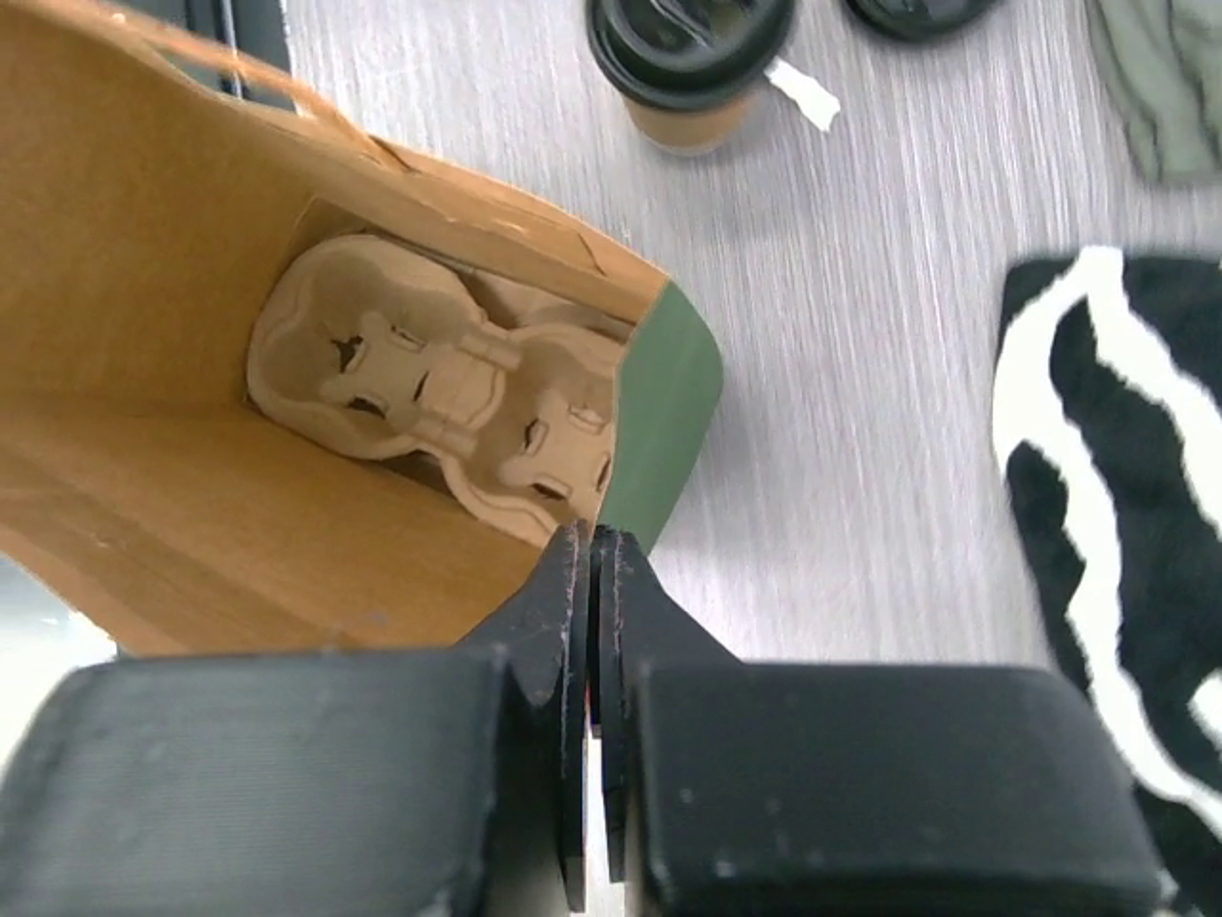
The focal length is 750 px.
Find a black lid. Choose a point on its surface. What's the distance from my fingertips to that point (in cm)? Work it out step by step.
Where the fingertips would meet: at (599, 548), depth ~ 14.9 cm
Black lid: at (680, 56), depth ~ 29.4 cm
Forward = object depth - fingertip depth = 29.4 - 14.9 = 14.5 cm
Right of the fingertips ~ 2.9 cm
Down from the fingertips ~ -17.7 cm
Total distance = sqrt(forward**2 + right**2 + down**2) = sqrt(14.5**2 + 2.9**2 + (-17.7)**2) = 23.1 cm
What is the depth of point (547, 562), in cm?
11.9
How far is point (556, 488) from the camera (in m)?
0.356
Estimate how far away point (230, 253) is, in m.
0.303
